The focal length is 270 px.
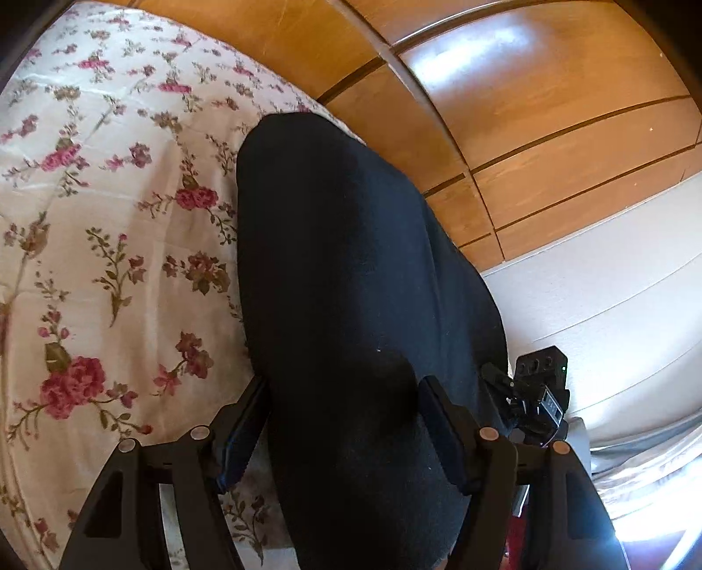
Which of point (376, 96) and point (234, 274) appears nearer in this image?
point (234, 274)

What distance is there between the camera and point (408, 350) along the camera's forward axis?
117mm

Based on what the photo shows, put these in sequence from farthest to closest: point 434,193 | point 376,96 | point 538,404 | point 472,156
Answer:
point 434,193 → point 472,156 → point 376,96 → point 538,404

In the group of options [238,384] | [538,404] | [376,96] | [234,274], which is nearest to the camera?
[238,384]

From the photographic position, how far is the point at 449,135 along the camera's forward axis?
0.485 m

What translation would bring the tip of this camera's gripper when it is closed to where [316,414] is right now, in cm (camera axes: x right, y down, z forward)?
(-1.1, 0.6, -3.5)

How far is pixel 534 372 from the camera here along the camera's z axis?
0.926 feet

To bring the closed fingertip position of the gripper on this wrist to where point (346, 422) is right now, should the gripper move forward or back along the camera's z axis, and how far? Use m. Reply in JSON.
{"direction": "back", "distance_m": 0.036}

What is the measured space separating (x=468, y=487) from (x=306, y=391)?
6.7cm

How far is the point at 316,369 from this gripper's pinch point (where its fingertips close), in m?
0.034

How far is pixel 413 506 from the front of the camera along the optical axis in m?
0.089

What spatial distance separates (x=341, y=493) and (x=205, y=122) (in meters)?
0.251

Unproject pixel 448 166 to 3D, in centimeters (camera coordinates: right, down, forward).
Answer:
(25.9, -35.1, 58.1)

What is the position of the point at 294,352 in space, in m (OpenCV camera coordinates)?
(-0.020, 0.019, 0.104)

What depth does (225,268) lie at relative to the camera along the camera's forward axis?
0.136 metres

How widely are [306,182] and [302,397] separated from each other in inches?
3.91

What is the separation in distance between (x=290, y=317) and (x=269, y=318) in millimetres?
10

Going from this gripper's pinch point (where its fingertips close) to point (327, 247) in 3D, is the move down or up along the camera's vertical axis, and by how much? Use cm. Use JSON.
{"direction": "up", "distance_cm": 5.9}

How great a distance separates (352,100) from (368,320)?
1.538 feet

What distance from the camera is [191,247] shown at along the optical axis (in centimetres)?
12.2

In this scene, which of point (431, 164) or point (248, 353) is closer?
point (248, 353)

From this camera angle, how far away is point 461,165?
576mm

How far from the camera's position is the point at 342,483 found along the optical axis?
87 mm

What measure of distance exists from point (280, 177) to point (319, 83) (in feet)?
1.239

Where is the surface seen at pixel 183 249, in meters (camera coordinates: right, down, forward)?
(-0.082, -0.029, 0.118)

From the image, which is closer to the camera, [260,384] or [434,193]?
[260,384]

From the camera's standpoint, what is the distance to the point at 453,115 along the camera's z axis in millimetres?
431
